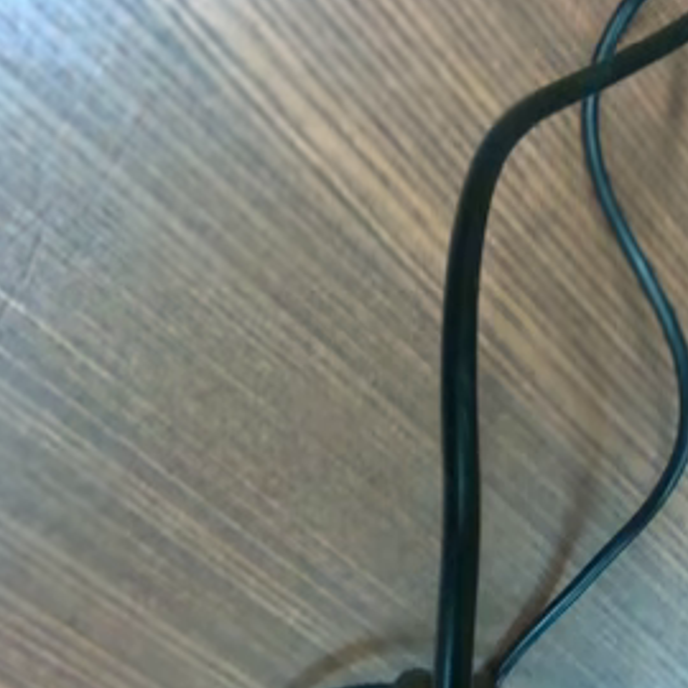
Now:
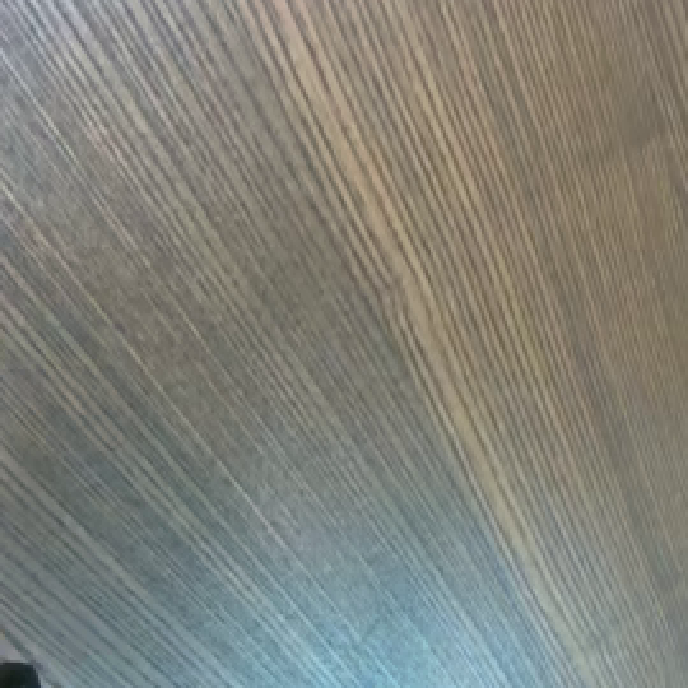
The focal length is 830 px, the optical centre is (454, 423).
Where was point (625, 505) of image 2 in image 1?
out of view
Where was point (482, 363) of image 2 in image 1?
[333, 40]
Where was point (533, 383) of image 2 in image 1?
[439, 60]
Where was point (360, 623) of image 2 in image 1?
[278, 485]
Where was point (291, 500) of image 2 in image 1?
[95, 305]
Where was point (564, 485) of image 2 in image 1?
[561, 228]
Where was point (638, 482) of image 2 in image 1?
out of view
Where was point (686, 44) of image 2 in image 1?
out of view
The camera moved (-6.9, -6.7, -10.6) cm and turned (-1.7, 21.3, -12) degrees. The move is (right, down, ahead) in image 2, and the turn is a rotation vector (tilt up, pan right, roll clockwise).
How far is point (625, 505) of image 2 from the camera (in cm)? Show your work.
Match in image 1: out of view, so can't triangulate
Depth by eye ~ 29.0 cm
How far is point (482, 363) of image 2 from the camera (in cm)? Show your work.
Match in image 1: (333, 40)
Lens distortion: small
With the camera's turn undone = (333, 40) rotated by (1.7, -21.3, 12) degrees = (84, -91)
Shift in y = -91 - 363 = -454 px
Pixels from centre = -91 - 423 = -514 px
Depth = (focal length * move down - pixels from centre * move ahead) / shift = (830 * (-6.7) - (-514) * (-10.6)) / (-454) = (-5561 - 5448.4) / (-454) = -11009.4 / (-454) = 24.2 cm
